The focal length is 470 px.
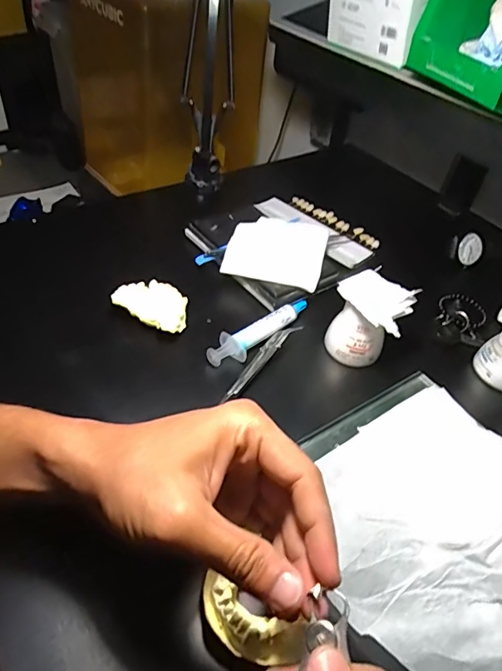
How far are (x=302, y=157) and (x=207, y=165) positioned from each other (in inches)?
7.73

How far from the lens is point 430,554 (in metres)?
0.283

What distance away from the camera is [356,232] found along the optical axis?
55.7cm

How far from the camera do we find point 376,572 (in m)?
0.278

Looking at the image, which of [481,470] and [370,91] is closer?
[481,470]

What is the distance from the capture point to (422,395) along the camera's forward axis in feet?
1.245

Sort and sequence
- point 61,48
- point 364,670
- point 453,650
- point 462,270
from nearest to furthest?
1. point 364,670
2. point 453,650
3. point 462,270
4. point 61,48

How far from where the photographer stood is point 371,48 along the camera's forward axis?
454 mm

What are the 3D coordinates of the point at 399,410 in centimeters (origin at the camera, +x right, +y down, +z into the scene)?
(11.7, 5.9, 36.7)

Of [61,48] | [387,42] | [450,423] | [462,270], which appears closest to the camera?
[450,423]

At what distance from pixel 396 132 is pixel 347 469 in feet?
1.933

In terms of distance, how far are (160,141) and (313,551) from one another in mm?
812

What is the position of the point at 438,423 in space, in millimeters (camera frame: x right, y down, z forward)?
(145, 68, 360)

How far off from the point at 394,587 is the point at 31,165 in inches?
42.24

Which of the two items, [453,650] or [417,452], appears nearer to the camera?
[453,650]

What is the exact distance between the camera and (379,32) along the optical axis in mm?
438

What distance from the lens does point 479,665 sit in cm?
24.3

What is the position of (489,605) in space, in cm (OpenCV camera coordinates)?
(13.8, 15.7, 27.1)

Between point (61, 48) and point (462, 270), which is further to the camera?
point (61, 48)

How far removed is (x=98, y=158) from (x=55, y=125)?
248 mm

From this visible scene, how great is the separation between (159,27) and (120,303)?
16.30 inches

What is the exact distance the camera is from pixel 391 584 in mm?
275

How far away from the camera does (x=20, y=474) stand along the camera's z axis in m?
0.236
